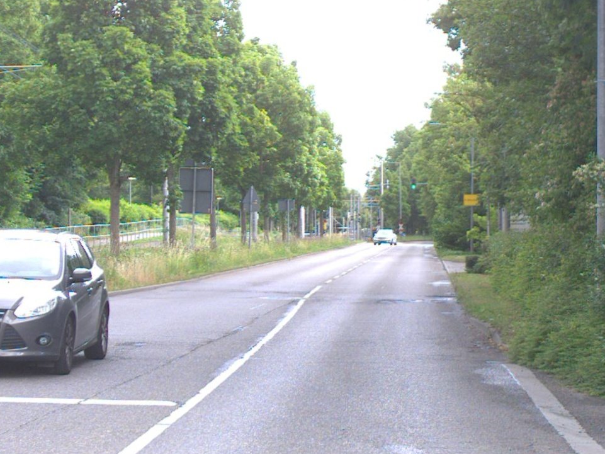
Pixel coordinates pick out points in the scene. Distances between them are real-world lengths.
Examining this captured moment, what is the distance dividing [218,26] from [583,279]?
4694 cm

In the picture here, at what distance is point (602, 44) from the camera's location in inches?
990

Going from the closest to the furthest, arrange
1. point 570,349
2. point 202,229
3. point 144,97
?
point 570,349 < point 144,97 < point 202,229

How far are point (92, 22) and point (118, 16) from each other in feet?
3.98

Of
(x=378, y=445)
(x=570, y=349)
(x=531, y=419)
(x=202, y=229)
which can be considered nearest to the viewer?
(x=378, y=445)

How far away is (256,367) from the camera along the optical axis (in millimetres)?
24328

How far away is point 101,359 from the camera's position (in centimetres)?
2447

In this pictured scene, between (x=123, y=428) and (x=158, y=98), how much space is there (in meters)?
40.4

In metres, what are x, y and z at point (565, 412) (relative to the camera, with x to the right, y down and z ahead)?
(2.30, 1.62, 19.02)

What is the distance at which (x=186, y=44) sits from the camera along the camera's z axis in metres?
58.5

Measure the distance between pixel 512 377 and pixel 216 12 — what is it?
157 ft

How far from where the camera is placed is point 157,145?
57.0 metres

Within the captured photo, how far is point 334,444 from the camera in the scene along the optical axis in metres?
15.7

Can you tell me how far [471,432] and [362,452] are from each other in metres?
1.95

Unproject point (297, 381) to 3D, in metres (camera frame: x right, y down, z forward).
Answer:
(-0.05, 1.58, 22.29)

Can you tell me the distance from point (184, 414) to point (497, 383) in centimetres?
531

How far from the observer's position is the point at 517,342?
29531mm

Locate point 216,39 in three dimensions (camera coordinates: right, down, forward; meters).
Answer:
(-2.83, -6.08, 70.65)

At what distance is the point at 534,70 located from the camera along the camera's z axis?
3063 centimetres

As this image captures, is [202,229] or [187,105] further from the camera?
[202,229]

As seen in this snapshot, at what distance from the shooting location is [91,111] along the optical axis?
187 feet

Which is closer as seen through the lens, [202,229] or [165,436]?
[165,436]

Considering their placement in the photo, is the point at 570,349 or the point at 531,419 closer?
the point at 531,419
